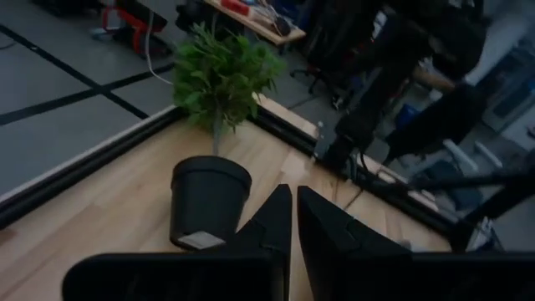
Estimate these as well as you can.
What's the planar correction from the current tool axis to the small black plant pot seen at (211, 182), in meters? In the gripper's frame, pointing the fingers straight at the small black plant pot seen at (211, 182) calls for a shift of 0.087 m left and 0.102 m down.
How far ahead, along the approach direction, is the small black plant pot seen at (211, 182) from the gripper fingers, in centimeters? The small black plant pot seen at (211, 182) is 22.2 cm ahead.
